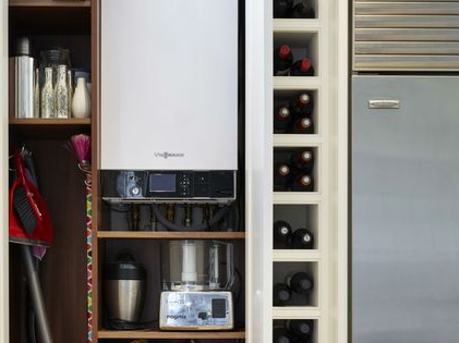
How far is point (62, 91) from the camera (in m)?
2.87
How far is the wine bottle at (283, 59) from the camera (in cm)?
279.3
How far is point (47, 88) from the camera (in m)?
2.86
